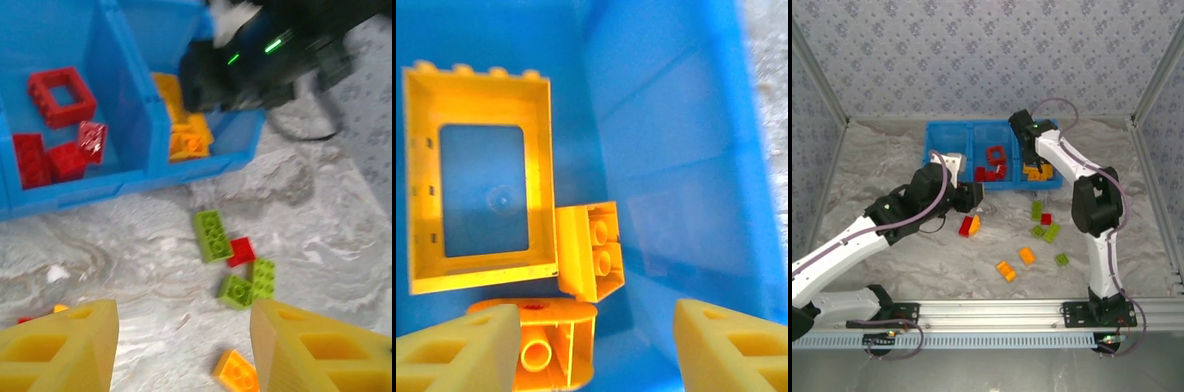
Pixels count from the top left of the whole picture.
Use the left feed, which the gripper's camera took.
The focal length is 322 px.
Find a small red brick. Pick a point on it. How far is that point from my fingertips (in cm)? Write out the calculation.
Where the fingertips would meet: pixel (184, 317), depth ~ 9.3 cm
Small red brick: pixel (242, 251), depth ~ 40.9 cm
Ahead = object depth - fingertip depth = 40.9 - 9.3 = 31.6 cm
Right of the fingertips ~ 7.9 cm
Down from the fingertips ~ 3.6 cm
Distance = sqrt(ahead**2 + right**2 + down**2) = sqrt(31.6**2 + 7.9**2 + 3.6**2) = 32.8 cm
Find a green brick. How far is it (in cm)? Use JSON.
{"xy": [211, 235], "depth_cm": 41.0}
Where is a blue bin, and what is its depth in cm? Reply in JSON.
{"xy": [122, 176], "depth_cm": 34.8}
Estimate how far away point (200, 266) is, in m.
0.400
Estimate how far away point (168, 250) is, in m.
0.392
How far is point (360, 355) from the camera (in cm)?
6.2
